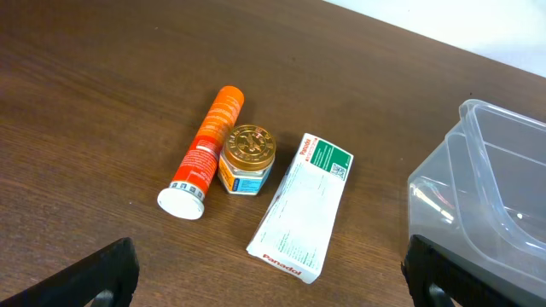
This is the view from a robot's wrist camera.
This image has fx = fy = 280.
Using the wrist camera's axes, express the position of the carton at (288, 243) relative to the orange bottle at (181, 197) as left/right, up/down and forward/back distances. Right by 7.6 cm, then down by 3.2 cm, then back by 0.2 cm
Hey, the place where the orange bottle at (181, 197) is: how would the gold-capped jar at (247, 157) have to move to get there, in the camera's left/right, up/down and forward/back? Left by 4.7 cm, then down by 2.8 cm, then back by 0.7 cm
